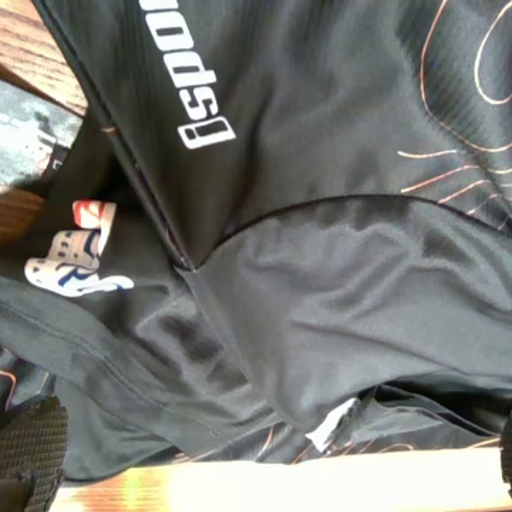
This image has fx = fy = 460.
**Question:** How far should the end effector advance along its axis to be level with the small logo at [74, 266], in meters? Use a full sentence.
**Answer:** The approach-axis offset between the TCP and the small logo at [74, 266] is 0.053 meters.

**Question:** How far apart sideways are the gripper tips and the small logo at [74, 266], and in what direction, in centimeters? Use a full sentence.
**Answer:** Compared with the fingertips, the small logo at [74, 266] sits off to the side by 6.4 centimeters to the left.

